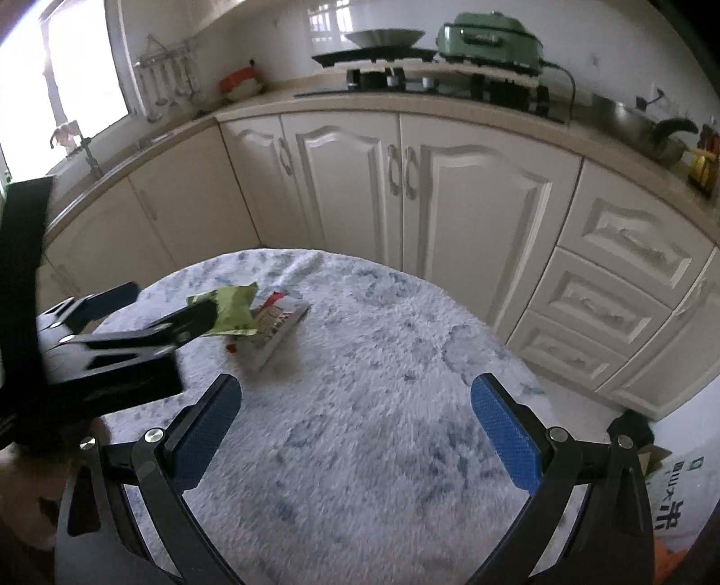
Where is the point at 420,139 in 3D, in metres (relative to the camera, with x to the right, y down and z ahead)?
(0.149, -0.346, 0.532)

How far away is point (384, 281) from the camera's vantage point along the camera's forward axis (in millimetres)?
242

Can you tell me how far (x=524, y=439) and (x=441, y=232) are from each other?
2.236ft

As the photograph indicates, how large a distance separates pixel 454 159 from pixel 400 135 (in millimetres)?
136

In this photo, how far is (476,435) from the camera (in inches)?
5.81

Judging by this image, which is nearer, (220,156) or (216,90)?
(220,156)

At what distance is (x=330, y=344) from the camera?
20.7 cm

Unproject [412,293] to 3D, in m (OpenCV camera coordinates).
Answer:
(0.050, -0.002, 0.231)

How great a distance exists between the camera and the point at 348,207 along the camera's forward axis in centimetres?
83.3

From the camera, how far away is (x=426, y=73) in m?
0.50

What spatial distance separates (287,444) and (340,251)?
902 mm

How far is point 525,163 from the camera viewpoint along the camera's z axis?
42.3 centimetres

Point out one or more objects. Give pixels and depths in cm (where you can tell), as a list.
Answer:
- packet [279,328]: 21.8 cm
- green wrapper [234,310]: 20.4 cm
- green appliance [490,38]
- stove [373,56]
- printed sack [675,500]

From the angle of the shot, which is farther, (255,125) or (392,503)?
(255,125)

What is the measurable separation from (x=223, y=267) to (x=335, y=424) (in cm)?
21.1

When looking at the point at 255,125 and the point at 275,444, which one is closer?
the point at 275,444

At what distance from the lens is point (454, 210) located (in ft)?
2.01

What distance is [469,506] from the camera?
0.386 feet
